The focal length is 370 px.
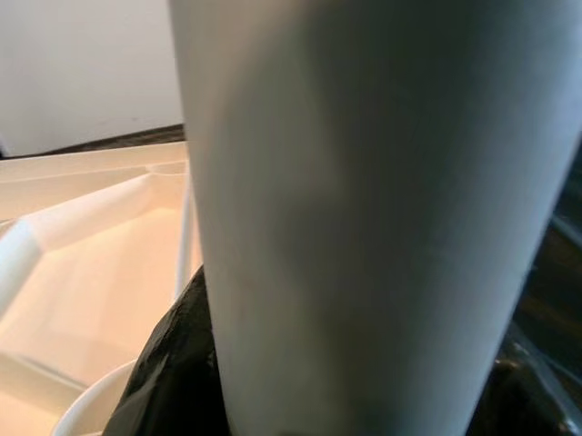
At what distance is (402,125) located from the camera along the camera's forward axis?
0.142 feet

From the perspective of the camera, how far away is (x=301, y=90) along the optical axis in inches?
1.71

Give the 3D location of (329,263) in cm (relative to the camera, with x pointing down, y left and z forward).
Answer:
(0.7, -0.5, 5.1)

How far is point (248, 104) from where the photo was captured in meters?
0.047

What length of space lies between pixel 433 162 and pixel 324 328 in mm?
28

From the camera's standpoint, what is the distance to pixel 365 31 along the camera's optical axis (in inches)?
1.56

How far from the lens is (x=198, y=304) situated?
6.6 cm

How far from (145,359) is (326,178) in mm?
42

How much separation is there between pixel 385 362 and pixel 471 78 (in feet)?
0.136

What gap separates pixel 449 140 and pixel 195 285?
5.1 centimetres

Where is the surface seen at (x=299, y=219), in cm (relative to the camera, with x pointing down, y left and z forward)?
(0.1, -0.1, 4.9)

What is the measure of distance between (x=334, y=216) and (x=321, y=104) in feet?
0.047

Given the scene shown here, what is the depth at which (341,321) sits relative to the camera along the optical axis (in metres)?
0.053

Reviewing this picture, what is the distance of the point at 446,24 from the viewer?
3.9 centimetres

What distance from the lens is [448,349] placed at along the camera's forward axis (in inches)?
2.27

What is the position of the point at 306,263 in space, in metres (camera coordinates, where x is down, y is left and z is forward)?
(0.007, -0.002, 0.051)

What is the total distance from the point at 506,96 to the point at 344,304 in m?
0.034

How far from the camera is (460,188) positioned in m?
0.047
